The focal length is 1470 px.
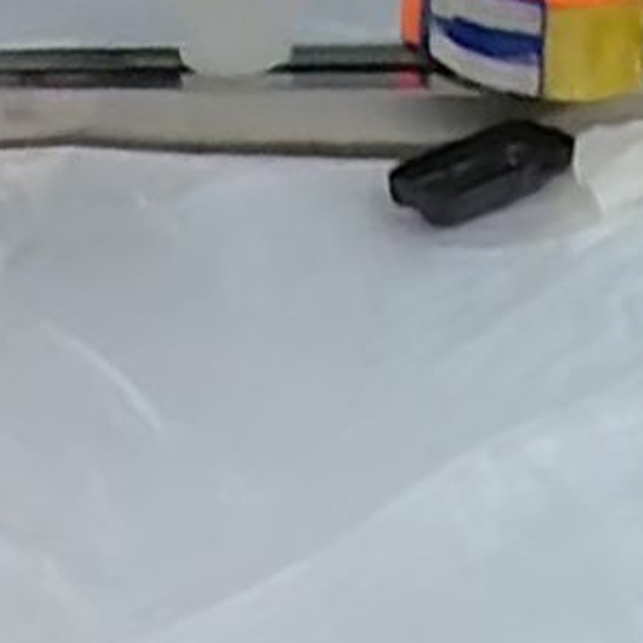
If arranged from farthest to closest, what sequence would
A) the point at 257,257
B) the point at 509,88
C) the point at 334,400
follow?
the point at 509,88 > the point at 257,257 > the point at 334,400

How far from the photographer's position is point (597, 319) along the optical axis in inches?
28.35

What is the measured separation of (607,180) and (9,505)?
406 millimetres

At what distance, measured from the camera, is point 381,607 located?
1.757ft

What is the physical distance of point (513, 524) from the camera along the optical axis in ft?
1.890

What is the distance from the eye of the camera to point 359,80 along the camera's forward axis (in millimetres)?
948

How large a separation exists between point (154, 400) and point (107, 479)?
0.215 ft

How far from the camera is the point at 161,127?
3.101ft

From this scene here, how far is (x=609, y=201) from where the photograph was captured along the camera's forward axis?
83.0 cm

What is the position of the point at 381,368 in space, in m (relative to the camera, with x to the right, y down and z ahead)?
(0.028, 0.022, 0.692)

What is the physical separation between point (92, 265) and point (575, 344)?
25.8 cm

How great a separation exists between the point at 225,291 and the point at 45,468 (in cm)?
15.8

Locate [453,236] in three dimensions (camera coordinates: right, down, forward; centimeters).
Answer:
(7.3, -4.7, 82.0)

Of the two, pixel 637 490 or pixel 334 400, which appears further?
pixel 334 400

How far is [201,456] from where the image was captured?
0.631 metres

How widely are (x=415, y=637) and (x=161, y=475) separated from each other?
0.490 ft

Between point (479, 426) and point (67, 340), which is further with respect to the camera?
point (67, 340)

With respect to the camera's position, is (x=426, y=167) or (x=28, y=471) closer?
(x=28, y=471)

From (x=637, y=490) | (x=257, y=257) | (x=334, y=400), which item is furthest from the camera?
(x=257, y=257)

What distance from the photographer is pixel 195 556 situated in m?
0.566

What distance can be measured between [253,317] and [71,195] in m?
0.199

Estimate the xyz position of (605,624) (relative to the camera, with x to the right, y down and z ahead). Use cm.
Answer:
(10.1, 10.8, 52.9)

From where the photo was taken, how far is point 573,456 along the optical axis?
62.3cm
